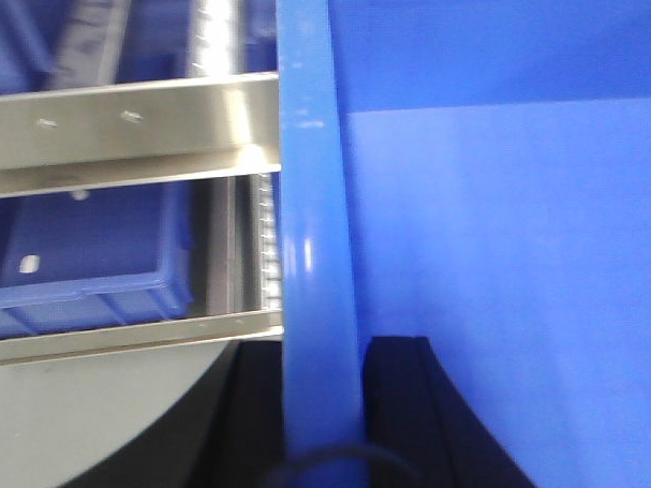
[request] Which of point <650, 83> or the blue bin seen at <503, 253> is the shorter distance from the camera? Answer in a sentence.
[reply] In the comparison between point <650, 83> and the blue bin seen at <503, 253>, the closer to the camera is the blue bin seen at <503, 253>.
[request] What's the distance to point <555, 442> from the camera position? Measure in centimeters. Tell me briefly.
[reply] Point <555, 442> lies at roughly 26.3 cm from the camera.
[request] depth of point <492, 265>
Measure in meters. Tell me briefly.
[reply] The camera sees point <492, 265> at a depth of 0.286 m.
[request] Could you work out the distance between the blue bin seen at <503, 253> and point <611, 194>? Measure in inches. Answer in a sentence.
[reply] The distance of the blue bin seen at <503, 253> from point <611, 194> is about 3.3 in.
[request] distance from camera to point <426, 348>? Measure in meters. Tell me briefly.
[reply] The camera sees point <426, 348> at a depth of 0.103 m.
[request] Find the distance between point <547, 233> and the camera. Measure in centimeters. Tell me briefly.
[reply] The z-distance from the camera to point <547, 233> is 29.7 cm.
